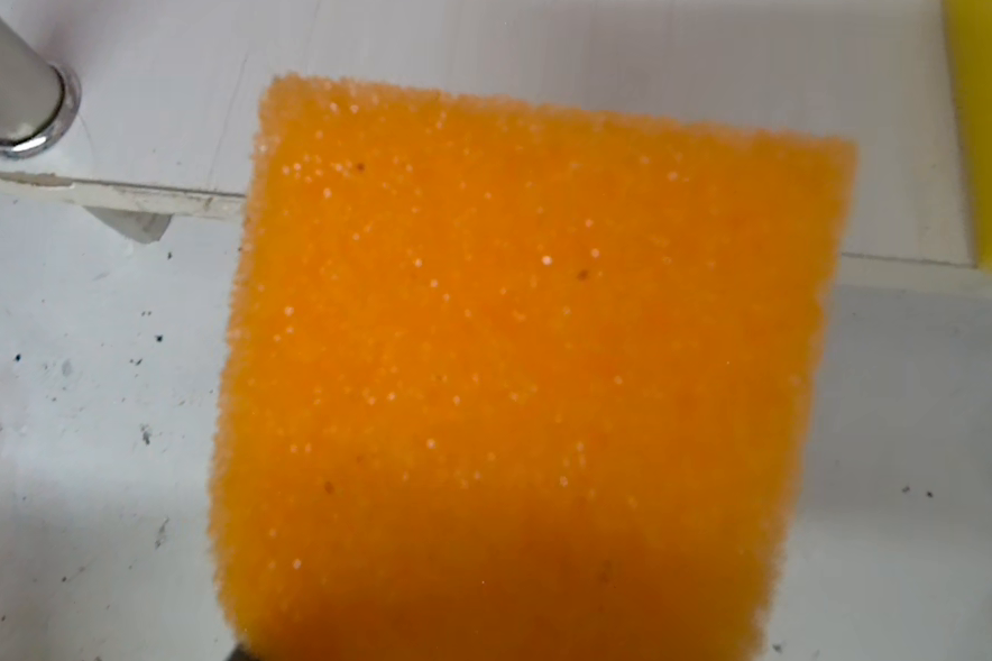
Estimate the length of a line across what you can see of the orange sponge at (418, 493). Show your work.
True size ≈ 6.4 cm
Endpoints: (215, 469), (783, 538)
Size in the image = sqrt((783 - 215)^2 + (538 - 469)^2) = 572 px
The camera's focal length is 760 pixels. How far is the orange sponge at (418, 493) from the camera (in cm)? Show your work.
Distance from the camera = focal length * true size / size in the image = 760 * 6.4 / 572 = 8.5 cm
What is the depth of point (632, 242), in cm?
8.3
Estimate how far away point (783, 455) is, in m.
0.081
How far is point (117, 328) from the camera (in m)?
0.266
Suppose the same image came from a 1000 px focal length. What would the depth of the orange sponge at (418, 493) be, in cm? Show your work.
Distance from the camera = focal length * true size / size in the image = 1000 * 6.4 / 572 = 11.2 cm
